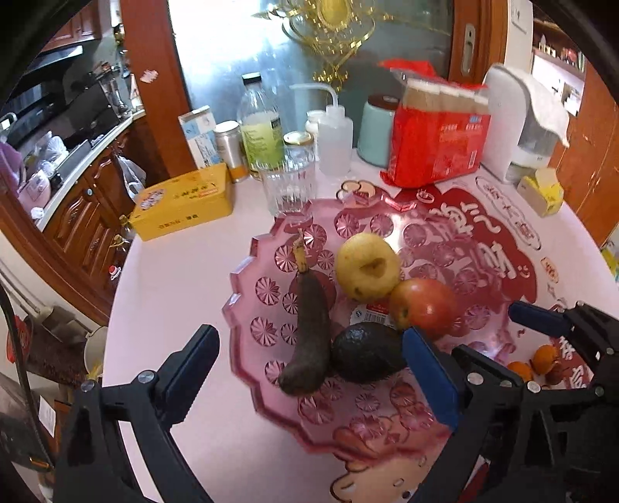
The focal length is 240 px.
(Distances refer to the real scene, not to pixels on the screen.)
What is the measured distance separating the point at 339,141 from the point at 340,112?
53 mm

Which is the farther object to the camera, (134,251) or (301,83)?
(301,83)

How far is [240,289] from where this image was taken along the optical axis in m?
0.21

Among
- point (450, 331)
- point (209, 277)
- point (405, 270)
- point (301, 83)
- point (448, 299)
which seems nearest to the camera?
point (448, 299)

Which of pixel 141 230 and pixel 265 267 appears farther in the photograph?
pixel 141 230

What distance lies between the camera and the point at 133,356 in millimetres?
230

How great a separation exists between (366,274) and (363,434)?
14.5cm

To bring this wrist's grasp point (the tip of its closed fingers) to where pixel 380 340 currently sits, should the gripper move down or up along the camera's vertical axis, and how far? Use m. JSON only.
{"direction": "down", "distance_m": 0.030}

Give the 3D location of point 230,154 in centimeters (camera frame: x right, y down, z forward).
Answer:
(-14.0, -19.4, 38.3)

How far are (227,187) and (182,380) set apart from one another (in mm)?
343

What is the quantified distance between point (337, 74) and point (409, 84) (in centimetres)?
19.3

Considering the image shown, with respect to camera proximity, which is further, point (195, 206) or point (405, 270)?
point (195, 206)

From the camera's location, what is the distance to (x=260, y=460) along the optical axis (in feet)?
0.55

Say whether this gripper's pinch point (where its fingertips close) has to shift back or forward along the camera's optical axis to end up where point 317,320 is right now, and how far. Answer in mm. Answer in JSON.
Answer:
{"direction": "forward", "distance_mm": 79}

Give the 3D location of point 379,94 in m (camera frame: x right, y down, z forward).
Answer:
(0.140, -0.329, 0.367)

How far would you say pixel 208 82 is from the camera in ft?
1.11

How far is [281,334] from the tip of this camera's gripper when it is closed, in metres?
0.10

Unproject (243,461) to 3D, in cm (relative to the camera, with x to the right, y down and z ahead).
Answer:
(-6.4, 19.4, 16.6)

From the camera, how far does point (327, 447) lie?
12.5 cm

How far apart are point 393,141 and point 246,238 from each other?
288 mm

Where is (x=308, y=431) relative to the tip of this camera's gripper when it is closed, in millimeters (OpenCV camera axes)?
(0, 83, 5)

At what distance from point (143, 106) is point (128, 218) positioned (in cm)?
117.2

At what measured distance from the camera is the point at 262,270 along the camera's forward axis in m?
0.24

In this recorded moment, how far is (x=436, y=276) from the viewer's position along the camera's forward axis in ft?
0.83

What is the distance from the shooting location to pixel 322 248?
0.28 meters

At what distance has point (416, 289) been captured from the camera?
0.650 ft

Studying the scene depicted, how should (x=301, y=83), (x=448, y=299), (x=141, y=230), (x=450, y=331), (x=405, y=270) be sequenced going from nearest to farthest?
(x=448, y=299) < (x=450, y=331) < (x=405, y=270) < (x=141, y=230) < (x=301, y=83)
